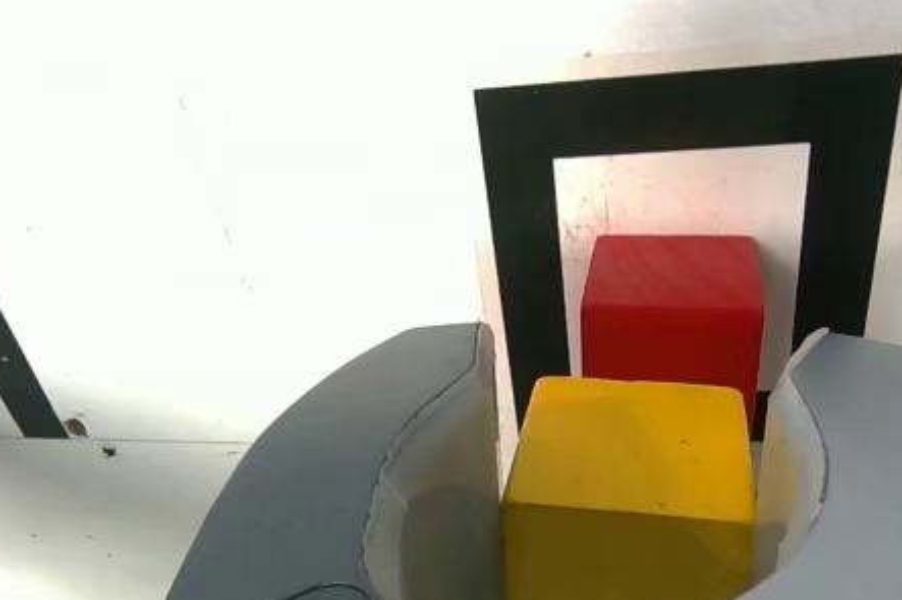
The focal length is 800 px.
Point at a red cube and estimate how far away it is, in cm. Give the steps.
Location: (672, 310)
Edges: (581, 331), (762, 331)
Size in the image = 762 - 581 = 181 px
Physical size ≈ 3.9 cm
Distance from the camera = focal length × physical size / size in the image = 800 × 3.9 / 181 = 17.2 cm
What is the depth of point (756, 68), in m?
0.180
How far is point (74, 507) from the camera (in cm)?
31.3
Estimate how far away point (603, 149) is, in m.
0.196
